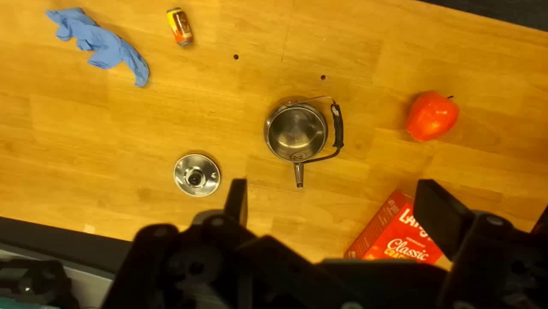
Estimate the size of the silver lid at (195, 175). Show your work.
True size ~ 9.5 cm
Endpoints: (174, 175), (220, 175)
Size in the image = 220 - 174 = 46 px
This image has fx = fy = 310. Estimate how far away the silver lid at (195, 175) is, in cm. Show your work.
Distance from the camera = focal length * true size / size in the image = 310 * 9.5 / 46 = 64.0 cm
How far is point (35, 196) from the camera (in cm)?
68.2
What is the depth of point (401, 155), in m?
0.612
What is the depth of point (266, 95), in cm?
57.9
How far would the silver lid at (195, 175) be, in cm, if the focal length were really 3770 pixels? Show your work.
Distance from the camera = focal length * true size / size in the image = 3770 * 9.5 / 46 = 778.6 cm
